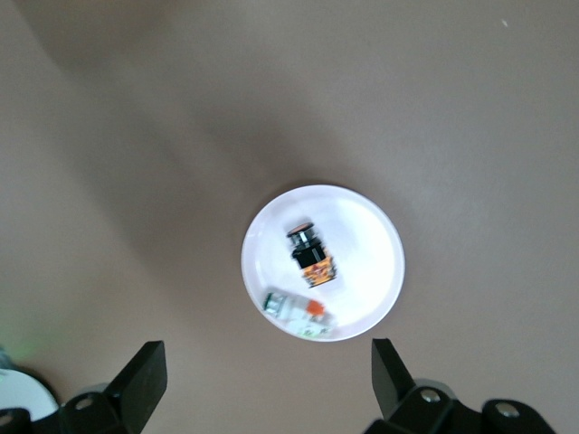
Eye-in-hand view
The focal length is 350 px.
Checking: how far is the spot at pixel [21, 181] from my camera right now? No need to be exact.
Answer: 47 cm
Checking: how far is the spot at pixel [277, 178] from my camera right now? No need to be exact.
Answer: 41 cm
Checking: how far is the spot at pixel [81, 374] from my camera right now? No need to be exact.
Answer: 51 cm
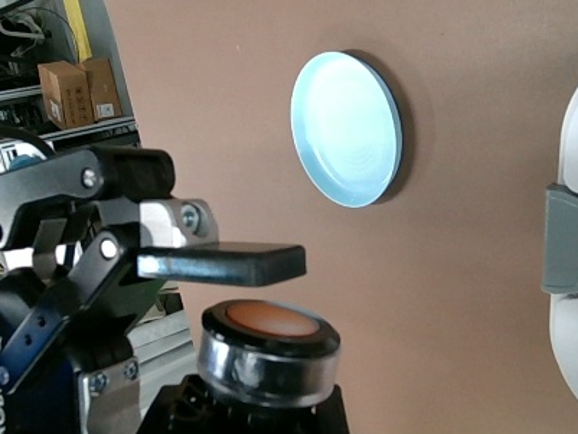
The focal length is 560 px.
Checking: how far is the spot at pixel [255, 25] from my camera right now? No need to be exact.
Answer: 76 cm
Checking: how far is the spot at pixel [110, 342] from my camera right now? No need to be exact.
Answer: 19 cm
Checking: how far is the spot at pixel [345, 183] from my camera right now? No need to be exact.
Answer: 69 cm
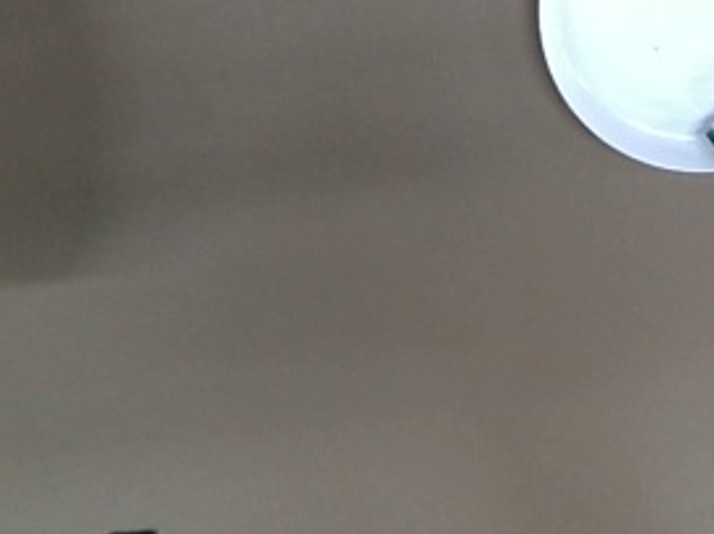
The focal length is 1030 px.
Checking: how far is the spot at pixel [535, 133] from my camera right now? No need to be exact.
Answer: 57 cm
Checking: how far is the spot at pixel [46, 305] from my camera right now? No need to be exact.
Answer: 66 cm
Checking: how far is the spot at pixel [83, 323] from my camera right now? No need to be exact.
Answer: 66 cm
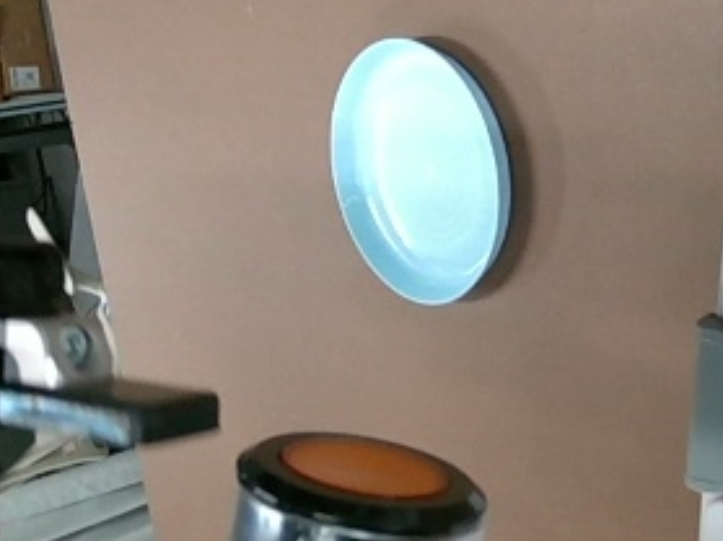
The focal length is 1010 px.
Checking: how far is the spot at pixel [667, 16] from my camera right now? No need to be exact.
Answer: 51 cm
Checking: how far is the spot at pixel [413, 330] from my camera right now? No need to be exact.
Answer: 76 cm
Checking: how far is the spot at pixel [371, 159] from my camera right now? No need to be exact.
Answer: 74 cm
